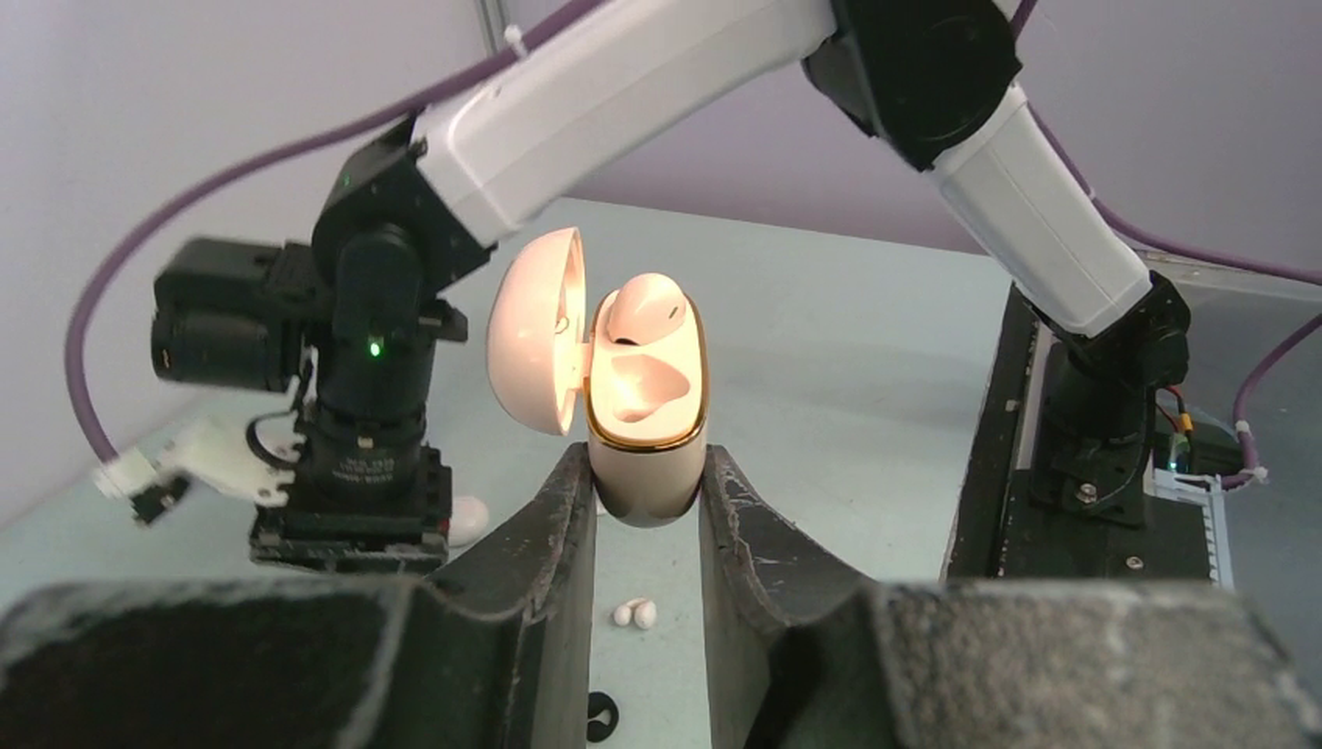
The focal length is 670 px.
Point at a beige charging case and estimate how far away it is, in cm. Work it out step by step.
Position in the image: (639, 383)
Opposite edges: (509, 268), (703, 458)
Size in pixels = sqrt((703 - 509)^2 + (458 - 268)^2) = 272 px
True size: about 4.9 cm
Distance from the camera = focal length * true size / size in pixels = 670 * 4.9 / 272 = 12.1 cm
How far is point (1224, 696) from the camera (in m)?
0.031
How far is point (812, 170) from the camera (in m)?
0.832
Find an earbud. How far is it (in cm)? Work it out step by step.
Position in the image: (649, 308)
Opposite edges: (616, 297), (679, 328)
Size in pixels = sqrt((679 - 616)^2 + (328 - 297)^2) = 70 px
True size: about 1.4 cm
Distance from the camera = focal length * true size / size in pixels = 670 * 1.4 / 70 = 13.4 cm
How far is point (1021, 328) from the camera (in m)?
0.644
